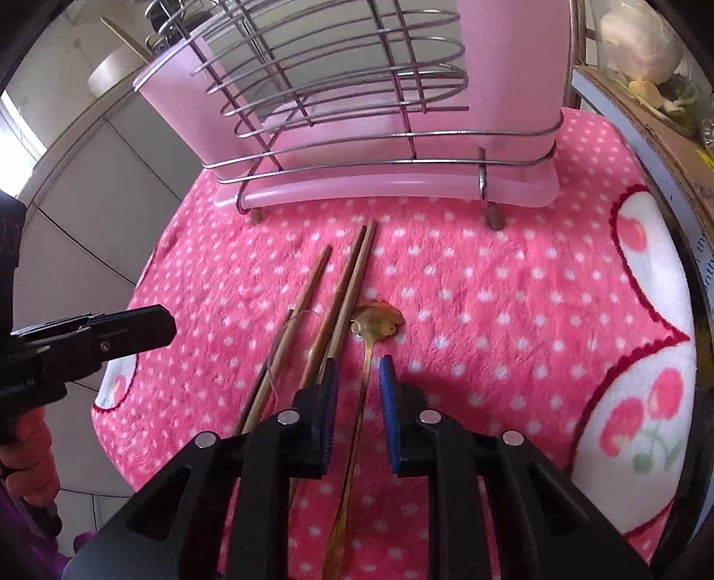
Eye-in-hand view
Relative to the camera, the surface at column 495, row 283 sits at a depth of 14.1 cm.
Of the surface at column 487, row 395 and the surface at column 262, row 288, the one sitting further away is the surface at column 262, row 288.
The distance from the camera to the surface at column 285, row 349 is 15.8 cm.
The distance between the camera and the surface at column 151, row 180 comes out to 69.4 cm.
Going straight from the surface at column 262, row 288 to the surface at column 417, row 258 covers 10.9 cm.
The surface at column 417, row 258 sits 16.2 cm from the camera.
